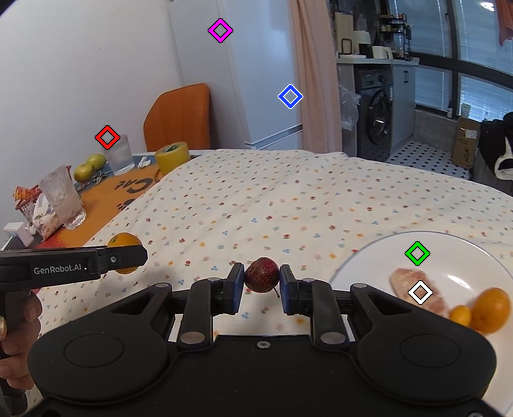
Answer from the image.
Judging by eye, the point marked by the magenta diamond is 29.3in from the camera.
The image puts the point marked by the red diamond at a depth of 40.8in.
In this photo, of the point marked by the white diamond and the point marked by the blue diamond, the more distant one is the point marked by the blue diamond.
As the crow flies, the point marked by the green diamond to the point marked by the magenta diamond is 39.4in.
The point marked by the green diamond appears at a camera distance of 7.7in.
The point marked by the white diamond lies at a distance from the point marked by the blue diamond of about 42.1in.
